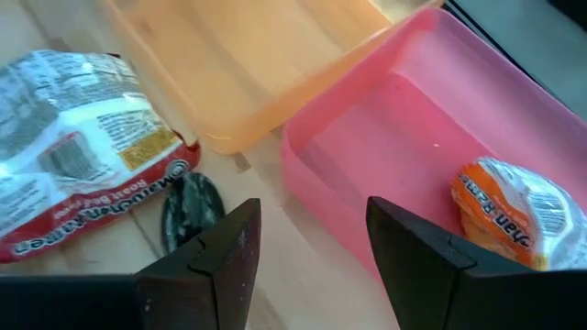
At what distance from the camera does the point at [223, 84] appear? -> 250 mm, roughly.
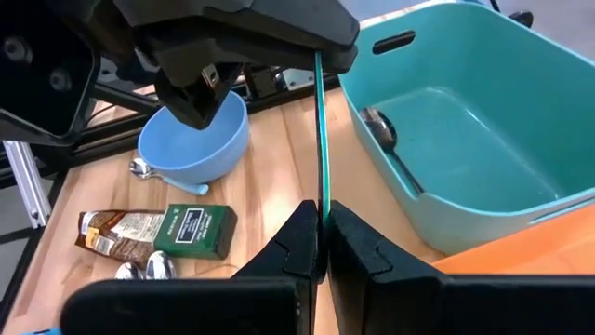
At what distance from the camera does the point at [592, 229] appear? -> 252 mm, roughly.
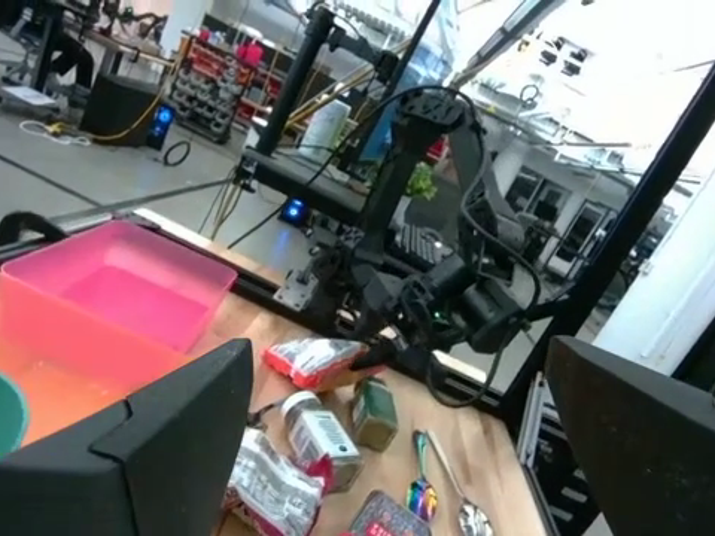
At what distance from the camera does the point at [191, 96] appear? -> 5222 mm, roughly.
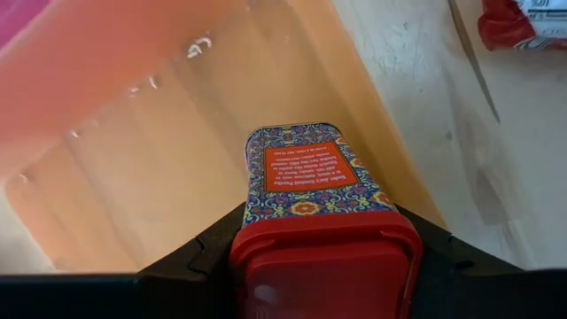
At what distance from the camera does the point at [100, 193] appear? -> 184 mm, roughly.
